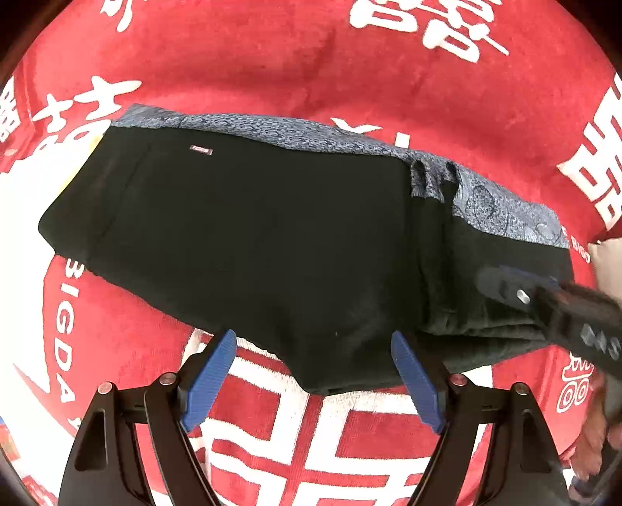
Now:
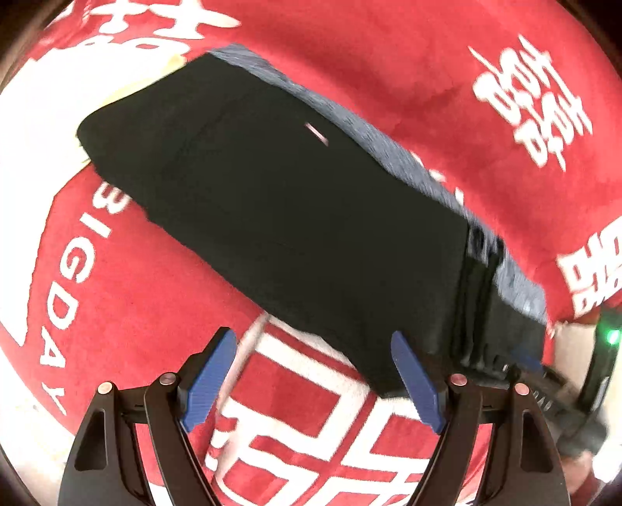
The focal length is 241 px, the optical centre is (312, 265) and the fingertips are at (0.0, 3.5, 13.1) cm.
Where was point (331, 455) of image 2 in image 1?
[290, 459]
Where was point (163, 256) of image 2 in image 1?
[115, 301]
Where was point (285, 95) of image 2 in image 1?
[172, 130]
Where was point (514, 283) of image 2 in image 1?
[498, 211]
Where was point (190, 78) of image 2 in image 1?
[104, 151]
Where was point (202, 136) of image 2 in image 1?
[124, 195]
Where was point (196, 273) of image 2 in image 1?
[139, 310]
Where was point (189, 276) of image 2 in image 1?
[135, 314]
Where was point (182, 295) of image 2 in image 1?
[133, 330]
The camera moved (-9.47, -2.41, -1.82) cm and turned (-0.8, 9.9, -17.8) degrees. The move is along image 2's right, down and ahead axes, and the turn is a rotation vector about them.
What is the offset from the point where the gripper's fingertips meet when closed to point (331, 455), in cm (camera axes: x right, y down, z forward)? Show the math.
Match in image 1: (290, 459)
Lens distortion: too large to triangulate
Depth by eye ≈ 14.5 cm
Right of the camera ≈ 1.4 cm
Down from the camera ≈ 15.0 cm
Offset = (right, down, depth) - fingertips = (1.4, 15.0, 14.5) - (0.0, 3.5, 13.1) = (1.4, 11.5, 1.4) cm
Between the fingers? no
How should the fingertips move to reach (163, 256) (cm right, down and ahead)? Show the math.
Match in image 1: (115, 301)
Lens distortion: too large to triangulate
Depth by eye ≈ 13.7 cm
Right of the camera ≈ -9.9 cm
Down from the camera ≈ -0.6 cm
Offset = (right, down, depth) - fingertips = (-9.9, -0.6, 13.7) - (0.0, 3.5, 13.1) = (-9.9, -4.1, 0.6) cm
Between the fingers? no
